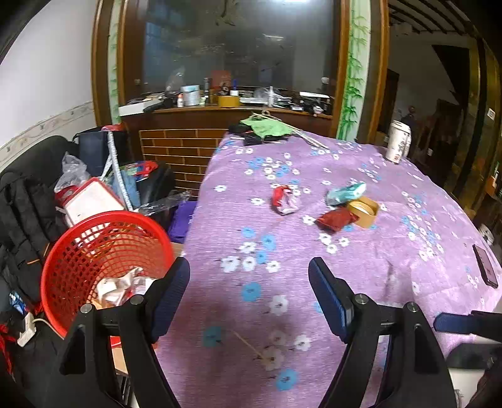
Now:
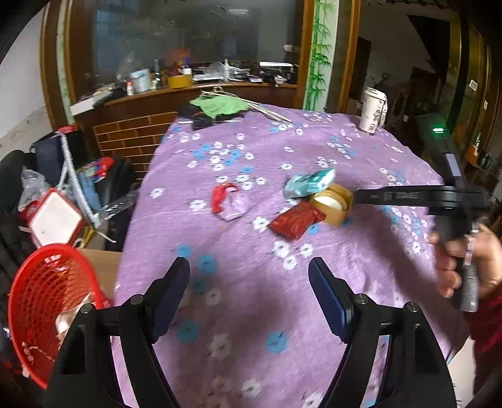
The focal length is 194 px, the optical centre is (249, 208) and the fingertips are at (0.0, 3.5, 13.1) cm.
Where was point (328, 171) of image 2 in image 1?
[361, 184]
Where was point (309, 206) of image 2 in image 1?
[346, 209]
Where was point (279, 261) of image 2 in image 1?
[324, 246]
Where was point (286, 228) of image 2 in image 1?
[330, 222]
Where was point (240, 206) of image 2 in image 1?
[294, 204]
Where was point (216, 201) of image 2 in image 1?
[276, 198]
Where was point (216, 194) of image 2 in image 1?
[276, 192]
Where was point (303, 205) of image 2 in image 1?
[341, 209]
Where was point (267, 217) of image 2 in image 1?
[313, 216]
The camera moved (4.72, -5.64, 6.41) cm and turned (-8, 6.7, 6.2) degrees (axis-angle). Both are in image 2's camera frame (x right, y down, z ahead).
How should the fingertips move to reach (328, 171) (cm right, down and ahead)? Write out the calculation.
In image 1: (361, 184)
Lens distortion: too large to triangulate
Depth by eye: about 26.4 cm
Right of the camera: about 11.6 cm
Down from the camera: about -5.5 cm
Offset = (right, down, depth) - fingertips = (11.6, -5.5, 26.4) - (0.0, 3.5, 13.1) = (11.6, -9.0, 13.3) cm
Between the fingers? no
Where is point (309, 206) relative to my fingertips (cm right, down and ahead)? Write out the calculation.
In image 1: (346, 209)
Lens distortion: small
With the camera's turn undone = (346, 209) rotated by (8, -6.7, -6.2) degrees = (318, 173)
Parallax in y = 173 - 206 = -33 px
Pixels from centre = 173 - 208 = -35 px
Depth = (focal length * move down - pixels from centre * move ahead) / parallax = (194 * (-5.64) - (-35) * 6.41) / (-33) = (-1094.16 - (-224.35)) / (-33) = -869.81 / (-33) = 26.4 cm
Right of the camera: about 8.4 cm
Down from the camera: about -0.4 cm
Offset = (right, down, depth) - fingertips = (8.4, -0.4, 26.4) - (0.0, 3.5, 13.1) = (8.4, -3.9, 13.3) cm
Between the fingers? no
